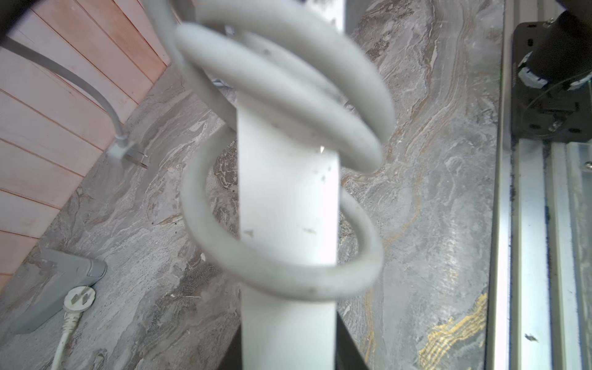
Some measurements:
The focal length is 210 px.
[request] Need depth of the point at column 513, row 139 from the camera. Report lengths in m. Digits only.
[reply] 0.26
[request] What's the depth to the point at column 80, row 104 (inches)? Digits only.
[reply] 17
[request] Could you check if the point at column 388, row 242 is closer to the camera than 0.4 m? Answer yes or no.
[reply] yes
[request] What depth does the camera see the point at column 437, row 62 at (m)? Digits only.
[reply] 0.33
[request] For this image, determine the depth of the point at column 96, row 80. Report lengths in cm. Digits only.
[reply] 46
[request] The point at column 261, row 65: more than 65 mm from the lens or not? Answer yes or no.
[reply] no
